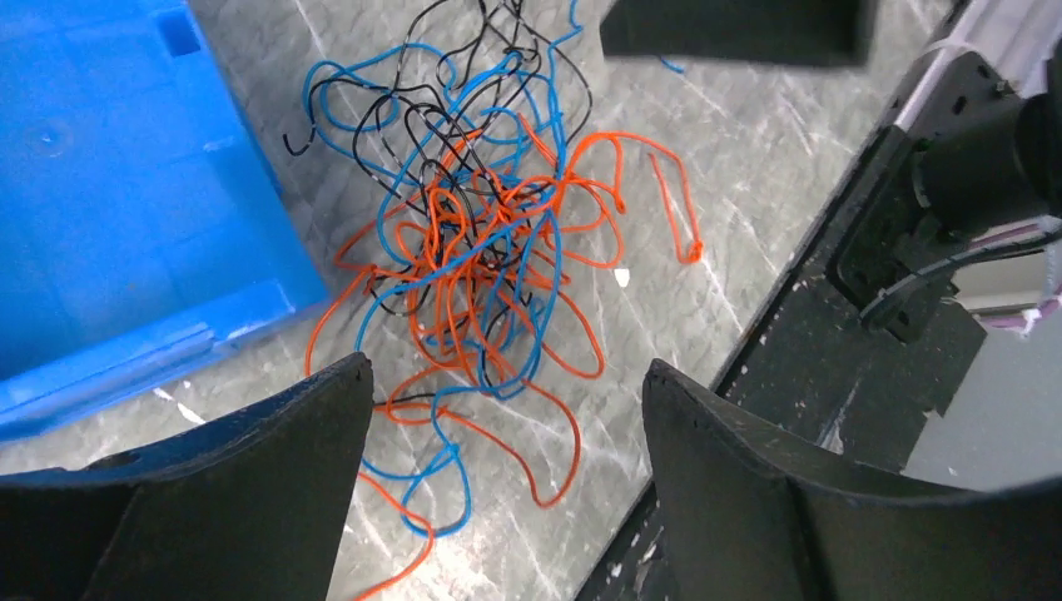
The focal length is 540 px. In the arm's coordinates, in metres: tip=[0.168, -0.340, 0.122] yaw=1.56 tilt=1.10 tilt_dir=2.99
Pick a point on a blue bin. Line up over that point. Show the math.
Blue bin: at (157, 268)
Going straight down, the gripper lands at: (454, 384)
Error right in the image ≈ -0.126 m
Error up in the image ≈ 0.045 m
Image right, in the arm's axes = (cos(yaw), sin(yaw)) = (cos(1.56), sin(1.56)) = (0.011, 1.000)
Image up, in the arm's axes = (-sin(yaw), cos(yaw)) = (-1.000, 0.011)
Move = error right · image right + error up · image up = -0.126 · (0.011, 1.000) + 0.045 · (-1.000, 0.011) = (-0.046, -0.126) m
Goal = tip + move = (0.168, -0.340) + (-0.046, -0.126) = (0.122, -0.466) m
Distance to move = √((-0.046)² + (-0.126)²) = 0.134 m
Lined up already (within 0.02 m)? 0.134 ≥ 0.02, so no
